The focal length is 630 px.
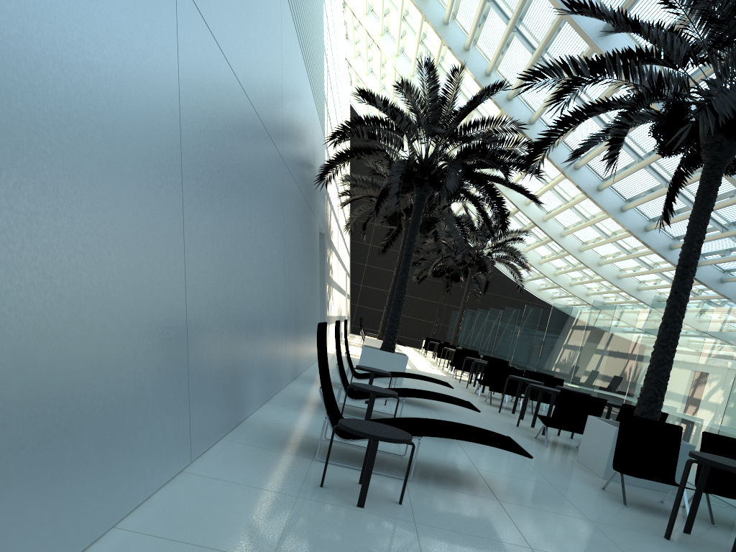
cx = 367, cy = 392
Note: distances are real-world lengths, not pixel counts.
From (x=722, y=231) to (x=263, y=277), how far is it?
14.0 meters

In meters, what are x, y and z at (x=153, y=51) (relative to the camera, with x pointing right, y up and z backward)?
(-1.26, 2.00, -3.67)

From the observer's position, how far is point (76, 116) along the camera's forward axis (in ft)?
8.92

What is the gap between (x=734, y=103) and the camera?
20.1ft

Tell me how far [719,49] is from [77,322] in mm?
7580

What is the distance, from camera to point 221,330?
5366 millimetres

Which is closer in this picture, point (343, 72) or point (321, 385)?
point (321, 385)

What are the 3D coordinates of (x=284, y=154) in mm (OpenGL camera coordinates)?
(-1223, 3504, -9235)

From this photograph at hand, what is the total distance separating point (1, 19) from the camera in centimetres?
216

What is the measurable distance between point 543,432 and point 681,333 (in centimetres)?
267

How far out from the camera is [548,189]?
21950 millimetres

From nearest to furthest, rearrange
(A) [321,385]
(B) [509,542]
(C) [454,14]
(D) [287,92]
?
(B) [509,542]
(A) [321,385]
(D) [287,92]
(C) [454,14]

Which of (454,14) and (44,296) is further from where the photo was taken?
(454,14)

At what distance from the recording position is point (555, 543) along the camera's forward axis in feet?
14.9

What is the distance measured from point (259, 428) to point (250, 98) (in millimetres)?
3479

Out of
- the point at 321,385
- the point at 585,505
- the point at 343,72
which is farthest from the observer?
the point at 343,72

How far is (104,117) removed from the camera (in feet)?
9.85

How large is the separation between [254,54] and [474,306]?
3218cm

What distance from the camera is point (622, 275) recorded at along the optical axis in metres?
24.8

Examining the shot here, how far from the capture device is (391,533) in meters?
3.96

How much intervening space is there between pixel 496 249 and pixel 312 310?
15150 millimetres

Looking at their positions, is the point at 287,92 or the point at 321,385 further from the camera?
the point at 287,92

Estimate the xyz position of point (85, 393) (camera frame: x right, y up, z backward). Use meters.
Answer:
(-1.27, 0.00, -2.81)
